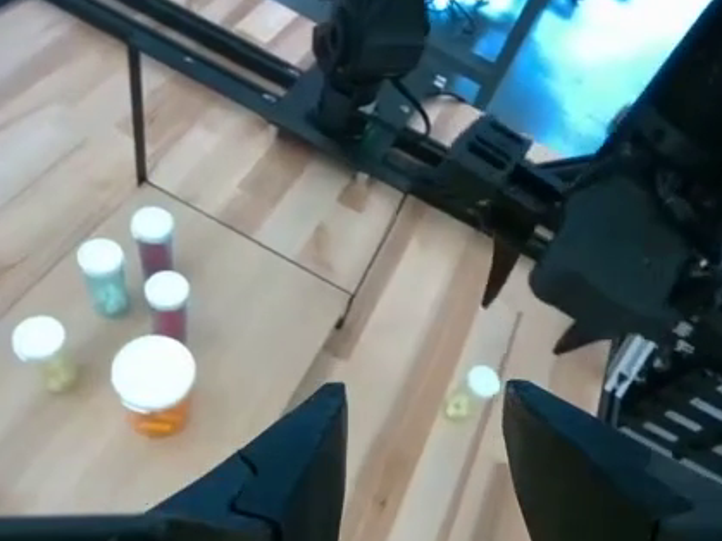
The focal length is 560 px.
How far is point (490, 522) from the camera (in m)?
0.44
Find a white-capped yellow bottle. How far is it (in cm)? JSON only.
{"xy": [481, 385], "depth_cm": 43.2}
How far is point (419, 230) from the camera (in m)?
0.58
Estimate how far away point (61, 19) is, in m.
0.59
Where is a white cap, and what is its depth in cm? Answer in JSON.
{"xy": [152, 364], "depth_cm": 32.2}
